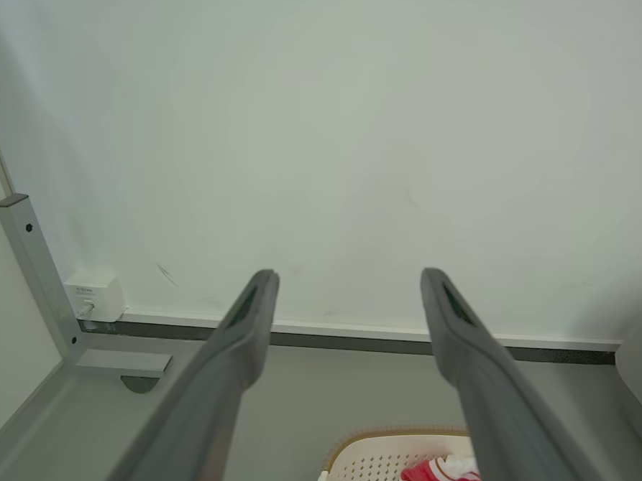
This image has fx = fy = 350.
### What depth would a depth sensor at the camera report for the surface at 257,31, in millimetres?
512 millimetres

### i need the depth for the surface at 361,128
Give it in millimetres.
559 millimetres

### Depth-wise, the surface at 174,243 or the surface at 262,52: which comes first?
The surface at 262,52

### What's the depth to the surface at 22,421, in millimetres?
556 millimetres

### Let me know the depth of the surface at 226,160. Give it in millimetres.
601 millimetres

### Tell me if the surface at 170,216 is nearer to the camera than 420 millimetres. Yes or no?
No

